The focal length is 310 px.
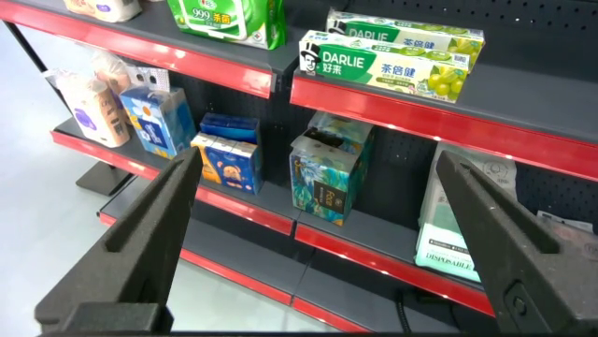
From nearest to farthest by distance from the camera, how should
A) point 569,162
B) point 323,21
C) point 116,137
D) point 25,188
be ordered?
1. point 569,162
2. point 323,21
3. point 116,137
4. point 25,188

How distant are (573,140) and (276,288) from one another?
0.754 m

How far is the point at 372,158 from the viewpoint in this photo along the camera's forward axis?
817 mm

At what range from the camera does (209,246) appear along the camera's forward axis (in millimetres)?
951

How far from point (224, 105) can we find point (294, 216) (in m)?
0.393

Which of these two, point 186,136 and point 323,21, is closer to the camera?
point 323,21

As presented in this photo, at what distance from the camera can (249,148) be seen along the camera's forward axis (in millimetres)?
656

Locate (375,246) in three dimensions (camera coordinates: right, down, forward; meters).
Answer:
(0.164, 0.148, 0.646)

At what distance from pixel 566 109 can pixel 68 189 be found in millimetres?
1494

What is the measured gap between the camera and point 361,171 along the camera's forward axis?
0.658 meters

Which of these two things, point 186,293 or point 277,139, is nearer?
point 277,139

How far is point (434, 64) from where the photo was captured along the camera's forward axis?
1.174 ft

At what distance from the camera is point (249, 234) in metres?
0.986

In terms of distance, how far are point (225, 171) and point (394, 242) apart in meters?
0.400

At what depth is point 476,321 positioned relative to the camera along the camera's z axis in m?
0.848

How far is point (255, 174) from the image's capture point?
27.02 inches

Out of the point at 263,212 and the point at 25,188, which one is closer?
the point at 263,212

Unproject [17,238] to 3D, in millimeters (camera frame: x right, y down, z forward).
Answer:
(-980, 217, 1080)

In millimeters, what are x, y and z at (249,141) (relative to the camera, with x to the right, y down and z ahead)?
(-104, -74, 679)

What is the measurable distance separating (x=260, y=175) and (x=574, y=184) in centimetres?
68.6

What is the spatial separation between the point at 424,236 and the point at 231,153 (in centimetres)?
42.9

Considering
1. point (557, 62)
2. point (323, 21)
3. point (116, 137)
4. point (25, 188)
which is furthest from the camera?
point (25, 188)

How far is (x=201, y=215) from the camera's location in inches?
40.18
